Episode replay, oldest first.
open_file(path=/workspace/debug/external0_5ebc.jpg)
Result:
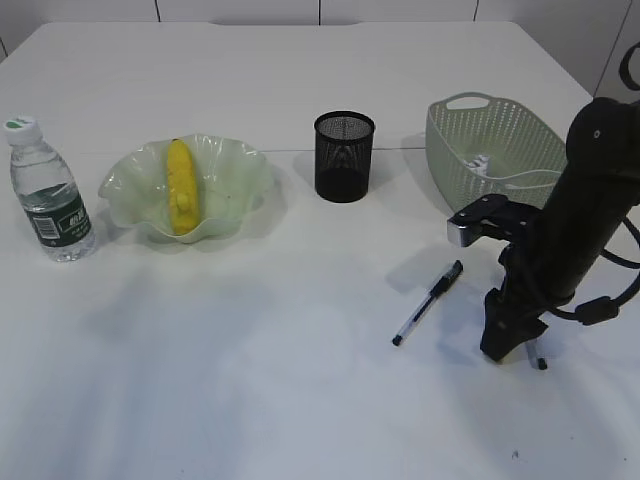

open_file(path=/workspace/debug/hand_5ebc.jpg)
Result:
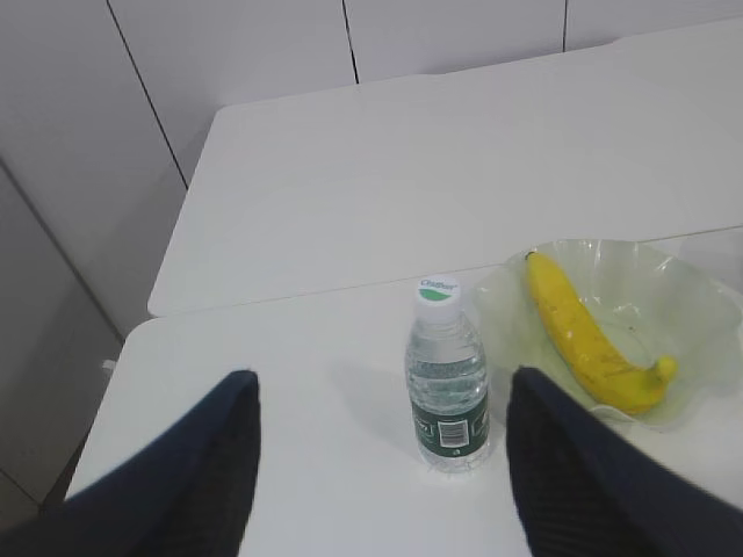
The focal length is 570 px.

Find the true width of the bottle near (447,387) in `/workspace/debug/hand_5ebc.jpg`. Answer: About 5.8 centimetres
